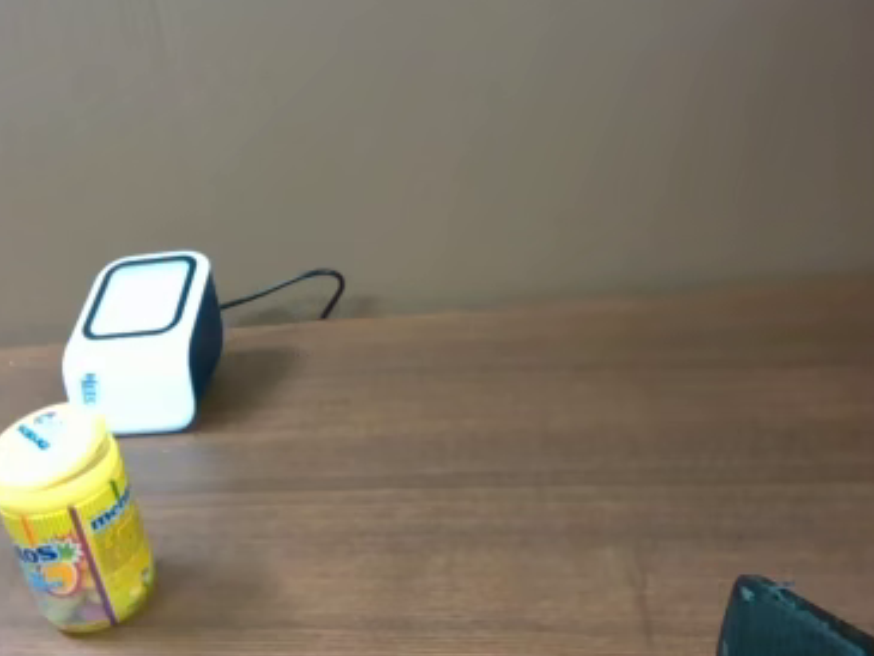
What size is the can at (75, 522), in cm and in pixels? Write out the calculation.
Real size ≈ 10.3 cm
Endpoints: (30, 414), (117, 622)
Size in the image = sqrt((117 - 30)^2 + (622 - 414)^2) = 225 px
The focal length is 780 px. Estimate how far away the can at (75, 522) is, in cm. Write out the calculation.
Depth = focal length * real size / size in the image = 780 * 10.3 / 225 = 35.7 cm
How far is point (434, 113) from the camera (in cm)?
57.8
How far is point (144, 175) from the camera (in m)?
0.632
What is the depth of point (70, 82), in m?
0.605
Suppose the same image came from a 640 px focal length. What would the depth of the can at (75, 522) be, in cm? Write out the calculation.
Depth = focal length * real size / size in the image = 640 * 10.3 / 225 = 29.3 cm
